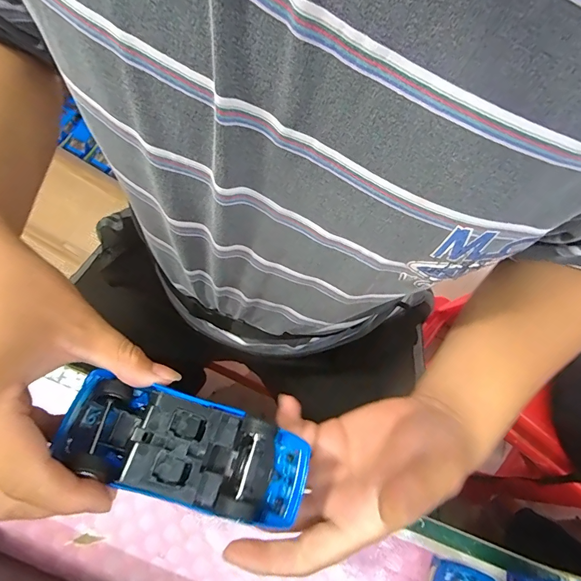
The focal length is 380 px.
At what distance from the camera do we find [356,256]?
247 mm

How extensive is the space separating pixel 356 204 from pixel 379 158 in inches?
1.21

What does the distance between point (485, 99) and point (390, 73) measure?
0.04m

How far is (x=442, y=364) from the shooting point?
30.3 cm

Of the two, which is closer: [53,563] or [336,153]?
[336,153]

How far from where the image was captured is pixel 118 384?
0.21 meters

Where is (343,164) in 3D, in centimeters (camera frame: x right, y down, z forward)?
(2.7, -6.5, 19.8)

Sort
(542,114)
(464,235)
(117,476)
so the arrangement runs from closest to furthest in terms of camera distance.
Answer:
(542,114), (117,476), (464,235)

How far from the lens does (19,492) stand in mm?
158

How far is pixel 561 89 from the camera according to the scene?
0.521ft

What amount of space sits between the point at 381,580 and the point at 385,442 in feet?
0.51

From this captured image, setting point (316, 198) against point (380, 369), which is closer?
point (316, 198)

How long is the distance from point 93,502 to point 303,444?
108mm

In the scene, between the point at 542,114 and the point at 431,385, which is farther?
the point at 431,385

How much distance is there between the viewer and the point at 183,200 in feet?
0.81

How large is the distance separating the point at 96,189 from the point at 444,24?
0.70 metres

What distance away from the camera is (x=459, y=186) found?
19.0 cm

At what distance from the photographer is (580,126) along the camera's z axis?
170mm

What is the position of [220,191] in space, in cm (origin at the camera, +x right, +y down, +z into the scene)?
(-4.1, -5.8, 22.7)

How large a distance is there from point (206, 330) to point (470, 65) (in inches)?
13.14

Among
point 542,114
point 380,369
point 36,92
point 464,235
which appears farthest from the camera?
point 380,369

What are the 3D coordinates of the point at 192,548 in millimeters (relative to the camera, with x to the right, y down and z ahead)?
(-79, 209, 312)

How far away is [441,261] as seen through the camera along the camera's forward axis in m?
0.23
